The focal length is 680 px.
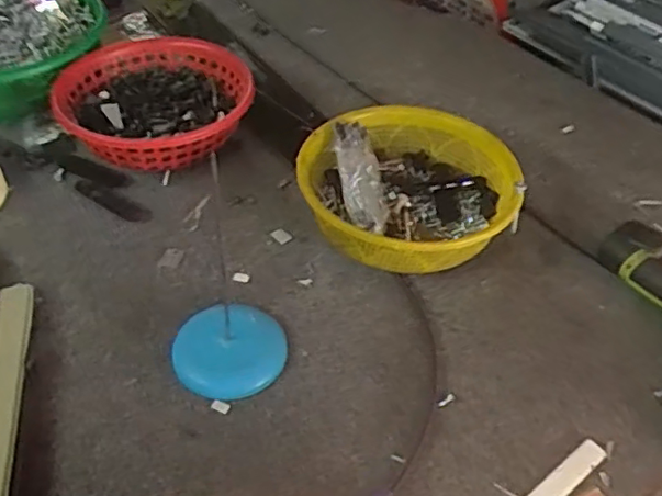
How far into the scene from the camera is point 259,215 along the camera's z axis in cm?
62.9

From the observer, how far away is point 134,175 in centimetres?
65.0

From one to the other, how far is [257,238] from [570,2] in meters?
1.415

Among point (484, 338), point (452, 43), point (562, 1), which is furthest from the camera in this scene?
point (562, 1)

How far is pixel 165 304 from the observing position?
54.8 cm

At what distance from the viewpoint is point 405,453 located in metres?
0.471

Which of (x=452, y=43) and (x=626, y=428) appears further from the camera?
(x=452, y=43)

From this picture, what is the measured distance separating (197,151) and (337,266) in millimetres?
175

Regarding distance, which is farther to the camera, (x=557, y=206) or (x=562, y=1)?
(x=562, y=1)

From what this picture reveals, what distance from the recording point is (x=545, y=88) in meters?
0.839

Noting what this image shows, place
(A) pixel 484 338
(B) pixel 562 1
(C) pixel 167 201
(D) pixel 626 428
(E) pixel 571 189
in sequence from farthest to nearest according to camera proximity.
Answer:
(B) pixel 562 1 > (E) pixel 571 189 > (C) pixel 167 201 > (A) pixel 484 338 > (D) pixel 626 428

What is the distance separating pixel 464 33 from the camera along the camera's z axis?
3.094 ft

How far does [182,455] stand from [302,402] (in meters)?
0.092

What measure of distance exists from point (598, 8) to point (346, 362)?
1384 mm

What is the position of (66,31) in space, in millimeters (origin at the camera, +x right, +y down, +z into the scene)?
(-275, -225, 704)

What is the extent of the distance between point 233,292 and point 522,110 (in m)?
0.459

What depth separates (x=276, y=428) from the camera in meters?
0.480

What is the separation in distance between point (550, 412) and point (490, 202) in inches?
8.18

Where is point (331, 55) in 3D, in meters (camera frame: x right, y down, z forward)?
(0.000, -0.238, 0.836)

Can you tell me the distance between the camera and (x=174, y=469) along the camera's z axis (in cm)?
45.5

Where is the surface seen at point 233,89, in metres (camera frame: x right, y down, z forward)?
(-0.104, -0.168, 0.718)

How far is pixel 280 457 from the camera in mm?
466

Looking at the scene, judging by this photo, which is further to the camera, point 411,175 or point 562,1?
point 562,1
